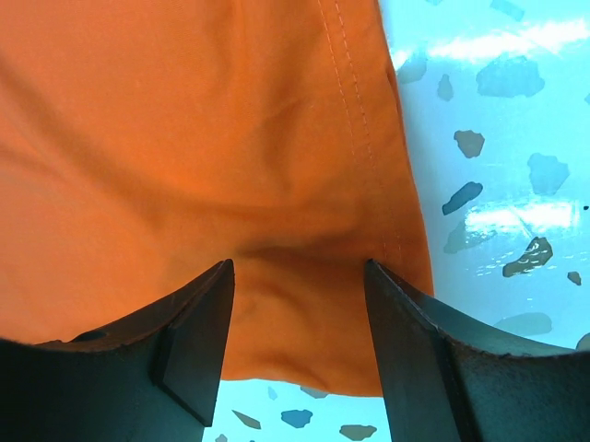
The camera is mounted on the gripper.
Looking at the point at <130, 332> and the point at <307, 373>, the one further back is the point at <307, 373>.
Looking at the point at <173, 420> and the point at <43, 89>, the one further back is the point at <43, 89>.
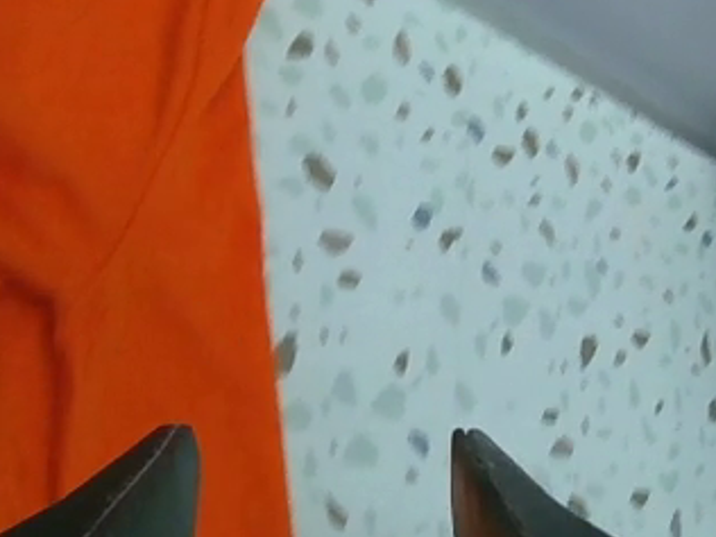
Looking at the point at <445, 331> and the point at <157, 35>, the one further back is the point at <445, 331>.
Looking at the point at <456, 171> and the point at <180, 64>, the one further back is the point at <456, 171>.
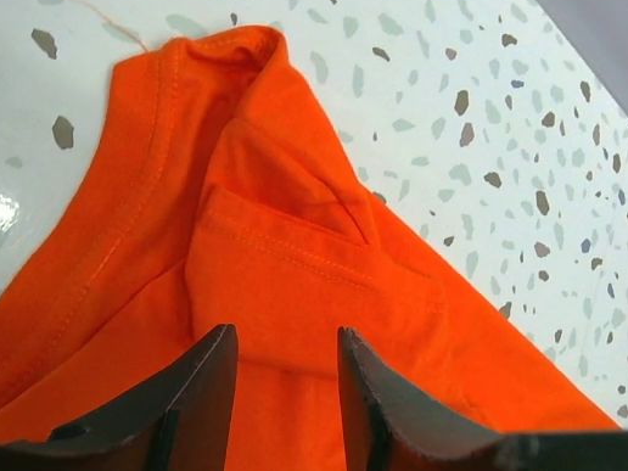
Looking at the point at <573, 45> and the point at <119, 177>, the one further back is the point at <573, 45>.
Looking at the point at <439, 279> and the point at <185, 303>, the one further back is the point at <439, 279>.
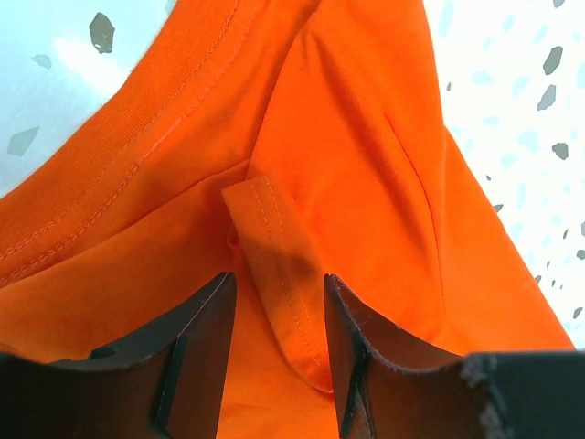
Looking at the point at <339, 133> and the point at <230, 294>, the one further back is the point at <339, 133>.
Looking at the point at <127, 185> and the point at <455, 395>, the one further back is the point at <127, 185>.
